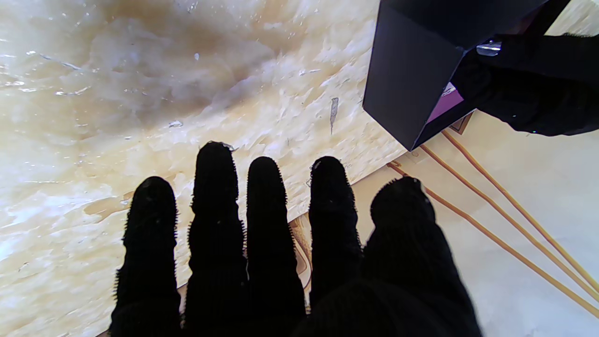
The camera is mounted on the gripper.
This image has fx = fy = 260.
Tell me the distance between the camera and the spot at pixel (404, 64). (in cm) 20.8
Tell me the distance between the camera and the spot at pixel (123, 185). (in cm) 20.2
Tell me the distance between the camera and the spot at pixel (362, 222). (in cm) 47.9
